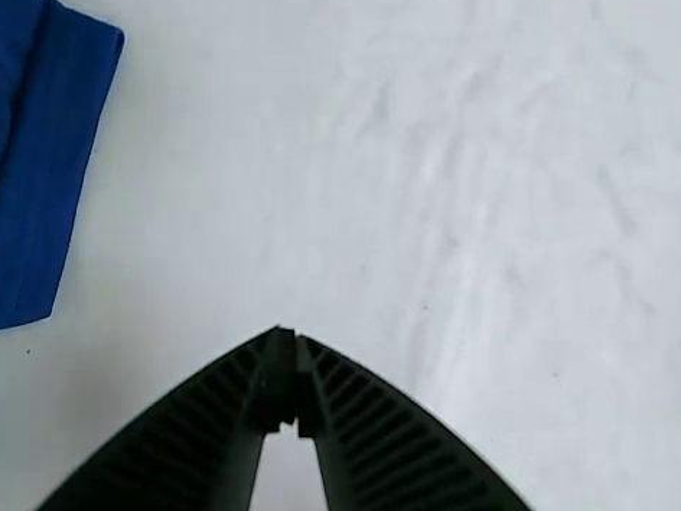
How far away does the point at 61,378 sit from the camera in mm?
231

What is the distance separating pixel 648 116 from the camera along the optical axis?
0.20 metres

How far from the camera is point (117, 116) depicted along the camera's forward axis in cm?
21.4

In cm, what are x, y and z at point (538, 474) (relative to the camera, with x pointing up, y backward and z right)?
(-7.2, -21.5, 6.5)

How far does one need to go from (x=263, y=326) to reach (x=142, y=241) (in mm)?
50

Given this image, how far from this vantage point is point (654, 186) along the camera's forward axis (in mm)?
198

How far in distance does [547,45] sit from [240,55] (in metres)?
0.09

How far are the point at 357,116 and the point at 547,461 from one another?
0.418 feet

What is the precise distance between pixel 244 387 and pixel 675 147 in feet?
0.50

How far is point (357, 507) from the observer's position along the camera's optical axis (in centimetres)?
8.8

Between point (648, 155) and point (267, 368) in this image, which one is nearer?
point (267, 368)

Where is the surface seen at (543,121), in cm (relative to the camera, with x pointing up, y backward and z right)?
(4.0, -19.9, 6.1)

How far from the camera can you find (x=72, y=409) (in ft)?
0.76

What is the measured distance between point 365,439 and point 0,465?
0.19 meters

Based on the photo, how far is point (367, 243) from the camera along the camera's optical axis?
8.31 inches

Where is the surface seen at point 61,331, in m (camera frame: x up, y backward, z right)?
(-0.027, -0.228, -0.098)

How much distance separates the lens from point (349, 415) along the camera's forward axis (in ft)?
0.35

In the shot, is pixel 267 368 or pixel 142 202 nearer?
pixel 267 368

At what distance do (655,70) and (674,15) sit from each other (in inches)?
0.62

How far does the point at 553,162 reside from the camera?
0.20 metres
